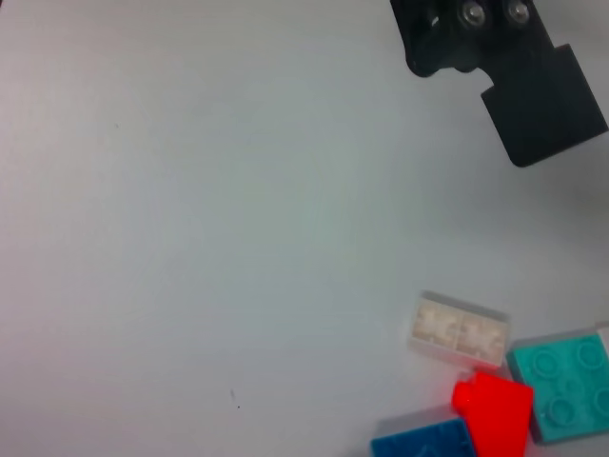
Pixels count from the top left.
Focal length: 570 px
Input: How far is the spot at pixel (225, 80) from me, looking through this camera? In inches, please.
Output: 10.1 inches
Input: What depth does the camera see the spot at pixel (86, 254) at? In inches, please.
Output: 8.7 inches
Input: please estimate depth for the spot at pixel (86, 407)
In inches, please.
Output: 7.8 inches
